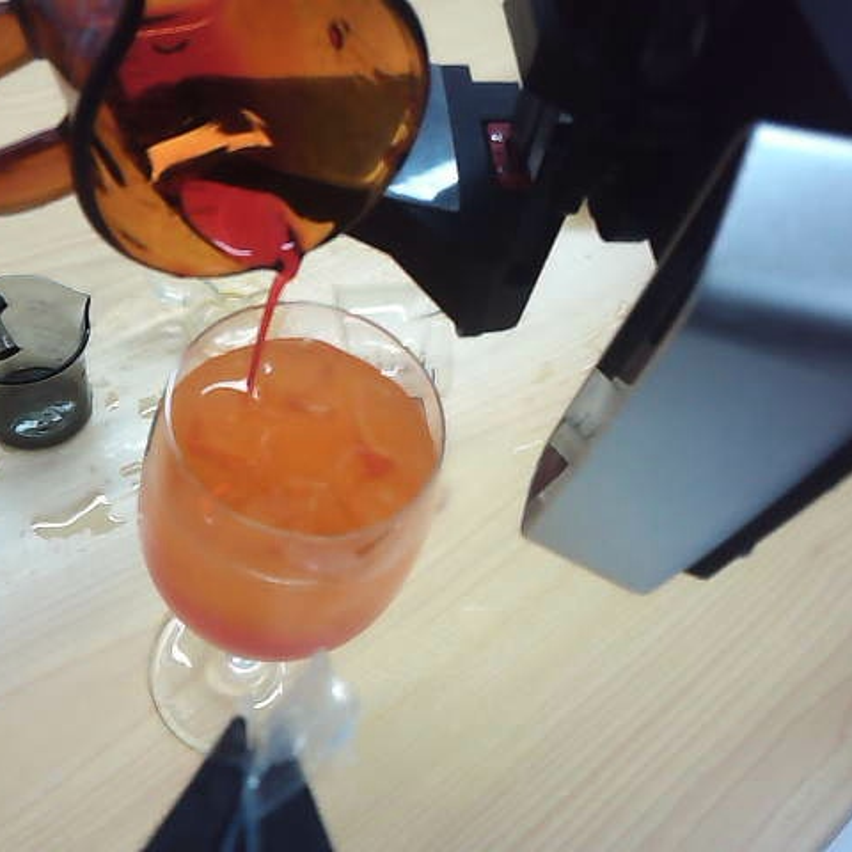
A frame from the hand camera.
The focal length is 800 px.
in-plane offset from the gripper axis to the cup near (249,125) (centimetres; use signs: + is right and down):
(-0.6, -5.7)
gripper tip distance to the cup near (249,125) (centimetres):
10.4
